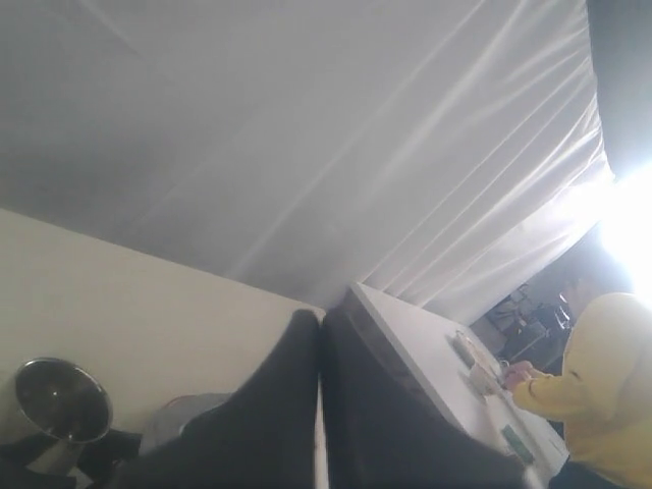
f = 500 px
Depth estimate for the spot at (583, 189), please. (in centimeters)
222.0 cm.
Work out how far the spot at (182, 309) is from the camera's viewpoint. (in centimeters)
69.3 cm.
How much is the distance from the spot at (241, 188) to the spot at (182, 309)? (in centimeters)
47.1 cm.
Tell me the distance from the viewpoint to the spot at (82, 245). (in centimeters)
62.9 cm.
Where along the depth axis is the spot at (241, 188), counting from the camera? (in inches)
44.2 in.
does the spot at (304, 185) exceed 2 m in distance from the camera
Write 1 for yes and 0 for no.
0
